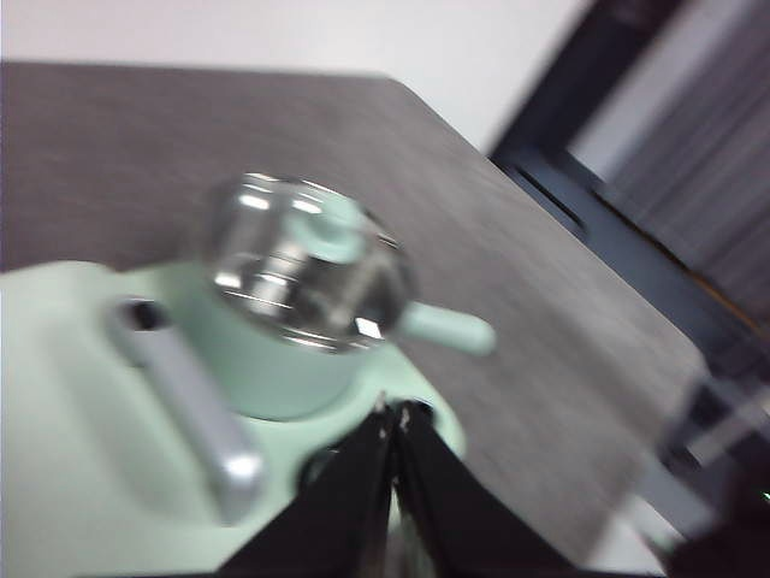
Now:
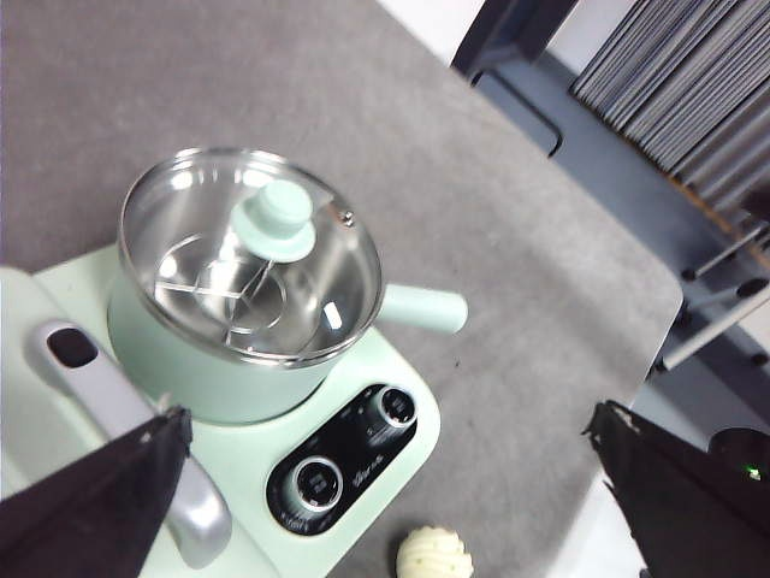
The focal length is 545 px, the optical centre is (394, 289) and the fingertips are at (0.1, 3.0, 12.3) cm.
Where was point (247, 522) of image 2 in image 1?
[275, 499]
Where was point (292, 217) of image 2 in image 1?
[348, 223]
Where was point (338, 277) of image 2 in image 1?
[373, 292]
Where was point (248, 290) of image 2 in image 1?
[293, 304]
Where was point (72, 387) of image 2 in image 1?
[144, 352]
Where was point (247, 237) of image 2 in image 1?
[301, 242]
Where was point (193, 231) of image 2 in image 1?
[250, 249]
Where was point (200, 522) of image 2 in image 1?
[238, 471]
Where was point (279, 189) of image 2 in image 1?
[336, 204]
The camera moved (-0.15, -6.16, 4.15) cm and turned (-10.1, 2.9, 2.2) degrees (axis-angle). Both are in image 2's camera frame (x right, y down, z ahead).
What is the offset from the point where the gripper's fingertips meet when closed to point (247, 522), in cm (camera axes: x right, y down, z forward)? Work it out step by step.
Same point in image 1: (275, 499)
Lens distortion: small
Without the rotation = (275, 499) rotated by (10.1, -2.9, -2.2) degrees = (259, 401)
Disparity in y = 401 − 522 = -121 px
Pixels from centre = 401 − 289 = 112 px
Depth = (focal length × move down − pixels from centre × move ahead) / disparity = (545 × (-6.16) − 112 × 4.15) / (-121) = (-3357.2 − 464.8) / (-121) = -3822 / (-121) = 31.6 cm
Right of the camera = (x − centre x) × depth / focal length = (247 − 394) × 31.6 / 545 = -8.5 cm
Down from the camera = (y − centre y) × depth / focal length = (522 − 289) × 31.6 / 545 = 13.5 cm
From the fingertips = (right, down, depth) − fingertips = (-8.5, 13.5, 31.6) − (0.1, 3.0, 12.3) = (-8.6, 10.5, 19.3) cm
Would the fingertips close on that exact spot? no
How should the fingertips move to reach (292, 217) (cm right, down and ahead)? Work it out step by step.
Same point in image 1: (348, 223)
Lens distortion: small
Without the rotation = (348, 223) rotated by (10.1, -2.9, -2.2) degrees = (313, 124)
Disparity in y = 124 − 217 = -93 px
Pixels from centre = 124 − 289 = -165 px
Depth = (focal length × move down − pixels from centre × move ahead) / disparity = (545 × (-6.16) − (-165) × 4.15) / (-93) = (-3357.2 − (-684.75)) / (-93) = -2672.45 / (-93) = 28.7 cm
Right of the camera = (x − centre x) × depth / focal length = (292 − 394) × 28.7 / 545 = -5.4 cm
Down from the camera = (y − centre y) × depth / focal length = (217 − 289) × 28.7 / 545 = -3.8 cm
From the fingertips = (right, down, depth) − fingertips = (-5.4, -3.8, 28.7) − (0.1, 3.0, 12.3) = (-5.5, -6.8, 16.4) cm
Would the fingertips close on that exact spot? no
